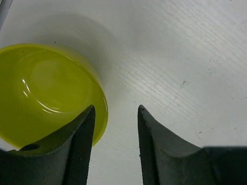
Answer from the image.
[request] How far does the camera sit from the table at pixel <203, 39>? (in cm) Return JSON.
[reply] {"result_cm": 17.7}
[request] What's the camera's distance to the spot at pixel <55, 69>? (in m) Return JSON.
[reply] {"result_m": 0.197}
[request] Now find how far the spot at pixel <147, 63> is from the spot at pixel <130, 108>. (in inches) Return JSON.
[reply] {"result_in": 2.2}
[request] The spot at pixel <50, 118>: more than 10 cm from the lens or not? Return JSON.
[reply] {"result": true}
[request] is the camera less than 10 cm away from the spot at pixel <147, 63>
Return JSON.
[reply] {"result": false}
